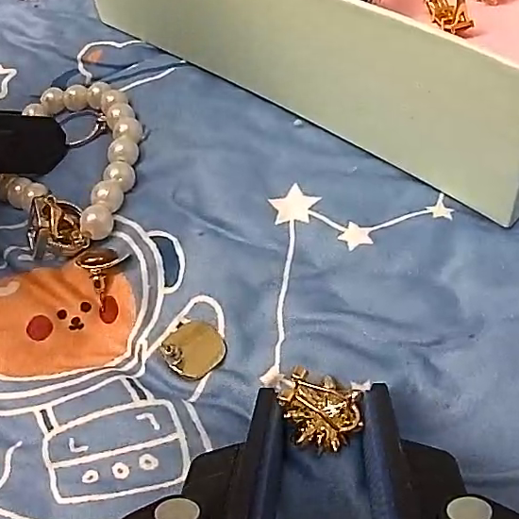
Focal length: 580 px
If the image were spun half a turn in its own plane, would the spiky gold brooch lie to the left or right of the flat gold tag at (194, 348)?
left
If the spiky gold brooch and the flat gold tag at (194, 348) swapped places, which one would move rightward in the picture, the spiky gold brooch or the flat gold tag at (194, 348)?
the flat gold tag
